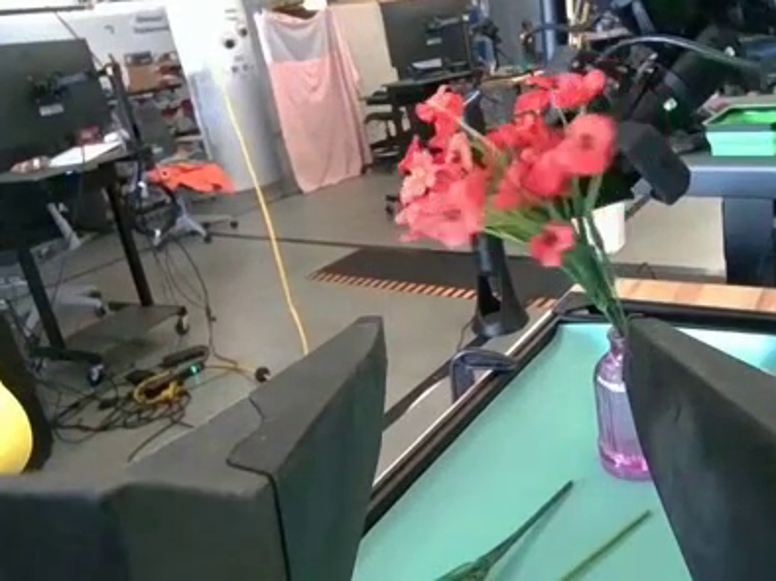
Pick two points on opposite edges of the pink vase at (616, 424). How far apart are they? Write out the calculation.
Actual span: about 10.7 cm
Edges: (604, 357), (627, 479)
Span in pixels = sqrt((627 - 604)^2 + (479 - 357)^2) = 124 px
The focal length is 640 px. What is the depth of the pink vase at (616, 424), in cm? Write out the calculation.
Distance = focal length * actual span / span in pixels = 640 * 10.7 / 124 = 55.2 cm
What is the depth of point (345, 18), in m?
5.775
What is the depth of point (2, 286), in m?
2.966
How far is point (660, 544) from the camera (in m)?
0.471
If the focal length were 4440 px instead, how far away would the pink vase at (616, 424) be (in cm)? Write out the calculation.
Distance = focal length * actual span / span in pixels = 4440 * 10.7 / 124 = 383.1 cm
